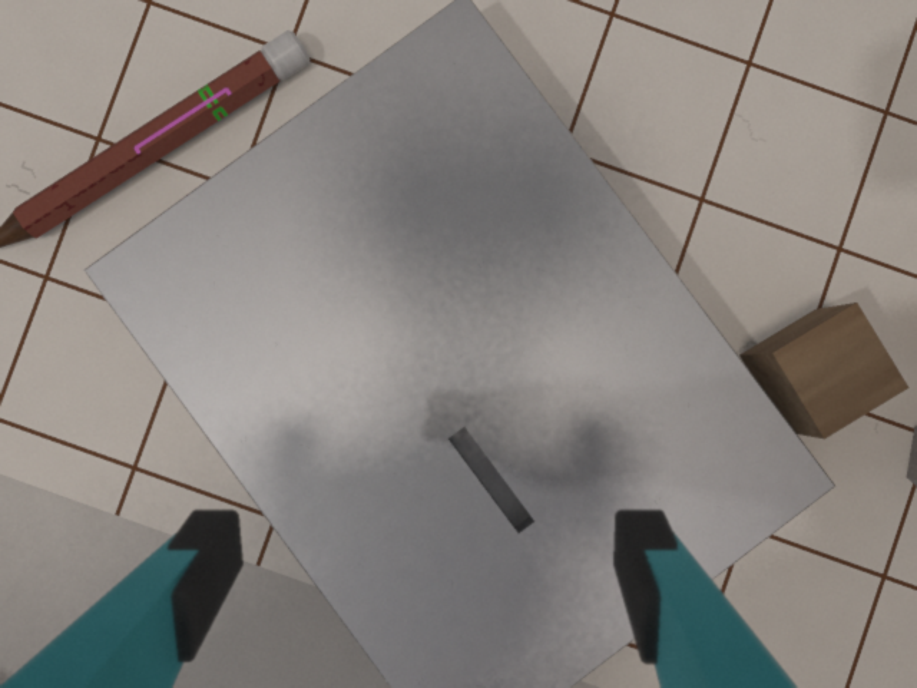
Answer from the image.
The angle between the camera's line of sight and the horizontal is 88 degrees.
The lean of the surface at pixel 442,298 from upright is 90 degrees.
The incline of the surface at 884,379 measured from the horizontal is 0 degrees.
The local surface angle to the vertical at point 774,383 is 0 degrees.
